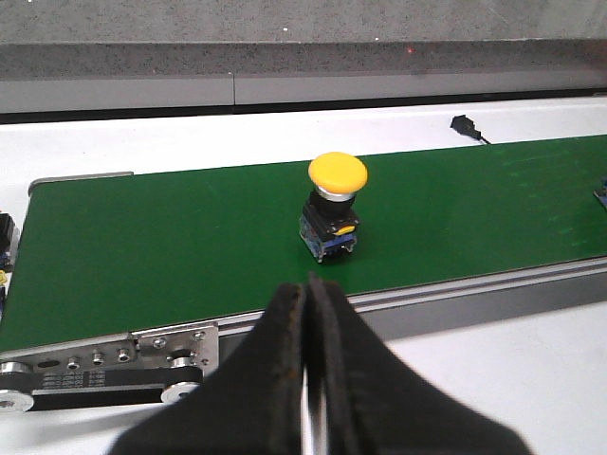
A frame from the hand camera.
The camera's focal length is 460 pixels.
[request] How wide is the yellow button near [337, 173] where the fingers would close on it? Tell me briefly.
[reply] Approximately 0.037 metres.
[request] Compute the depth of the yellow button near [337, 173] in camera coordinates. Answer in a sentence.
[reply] It's about 0.287 metres away.
